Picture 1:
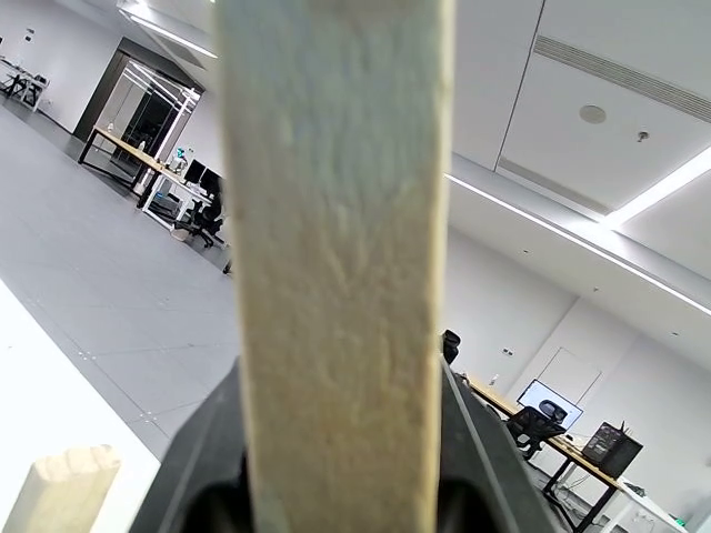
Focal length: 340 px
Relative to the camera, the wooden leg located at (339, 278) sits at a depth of 5 cm.
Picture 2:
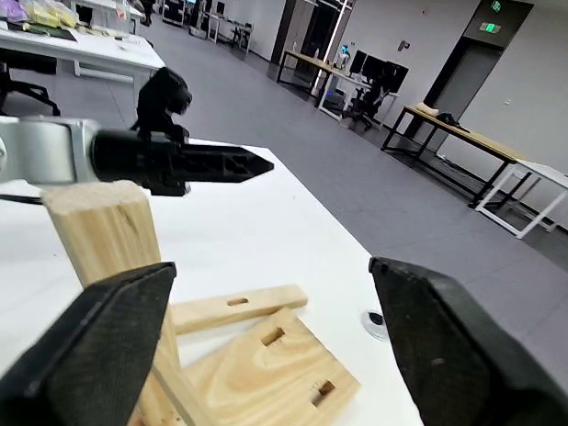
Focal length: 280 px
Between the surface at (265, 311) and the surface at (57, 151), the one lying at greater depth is the surface at (265, 311).
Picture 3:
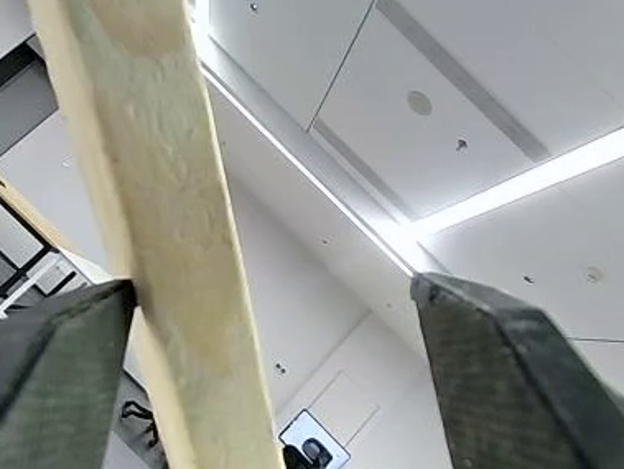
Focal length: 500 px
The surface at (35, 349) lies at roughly 7 cm from the camera.
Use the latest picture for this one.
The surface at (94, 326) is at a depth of 8 cm.
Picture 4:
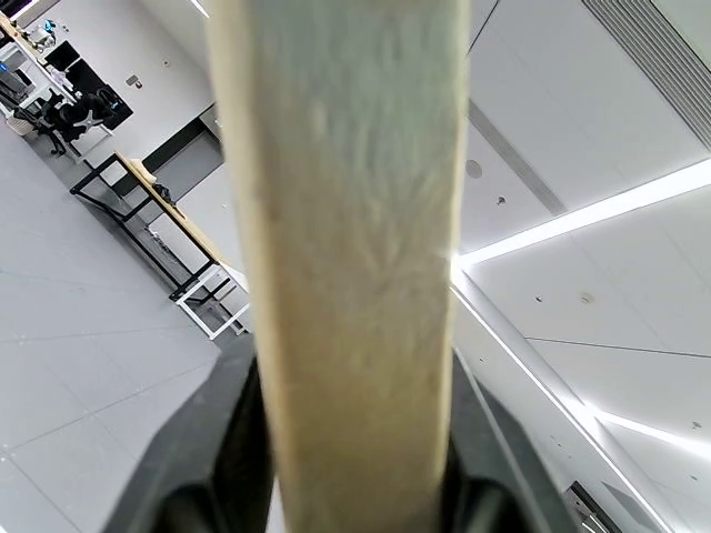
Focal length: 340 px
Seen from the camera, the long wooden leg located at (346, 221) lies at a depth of 5 cm.
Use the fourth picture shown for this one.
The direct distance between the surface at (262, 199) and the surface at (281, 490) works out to 5 cm.
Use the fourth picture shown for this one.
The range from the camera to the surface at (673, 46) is 116 cm.
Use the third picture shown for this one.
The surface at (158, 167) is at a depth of 9 cm.
